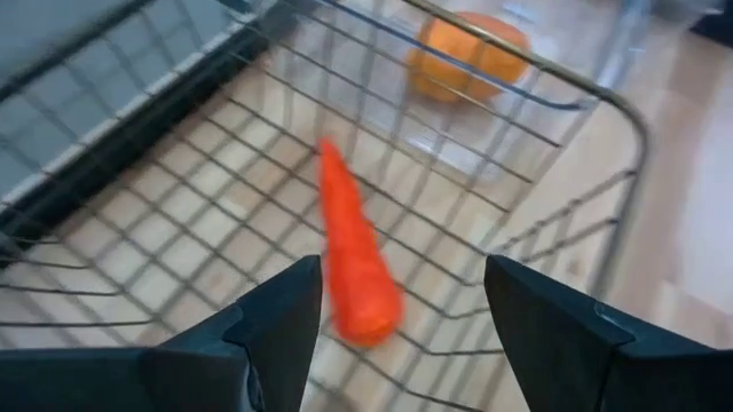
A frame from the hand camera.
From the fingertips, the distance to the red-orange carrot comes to 10 cm.
